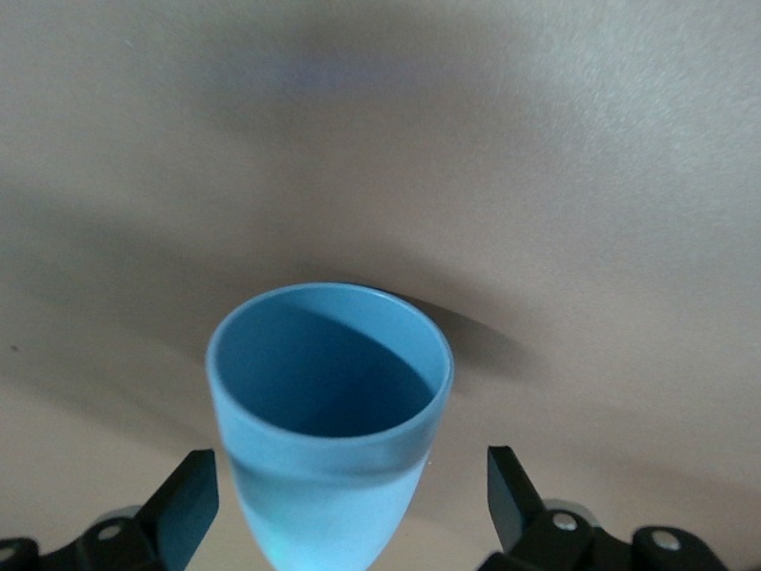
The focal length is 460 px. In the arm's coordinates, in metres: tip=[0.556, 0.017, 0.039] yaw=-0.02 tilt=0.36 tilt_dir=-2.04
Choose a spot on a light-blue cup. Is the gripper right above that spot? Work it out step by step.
Light-blue cup: pixel (331, 374)
Going straight down, the gripper lands at: (353, 454)
Gap right in the image: about -0.017 m
Gap up in the image: about 0.008 m
Image right, in the arm's axes = (cos(yaw), sin(yaw)) = (cos(-0.02), sin(-0.02)) = (1.000, -0.020)
Image up, in the arm's axes = (-sin(yaw), cos(yaw)) = (0.020, 1.000)
Move = gap right * image right + gap up * image up = -0.017 * (1.000, -0.020) + 0.008 * (0.020, 1.000) = (-0.017, 0.008) m
New position = tip + move = (0.556, 0.017) + (-0.017, 0.008) = (0.539, 0.025) m
Distance to move = sqrt((-0.017)^2 + 0.008^2) = 0.019 m
Lined up (within 0.02 m)? 0.019 < 0.02, so yes
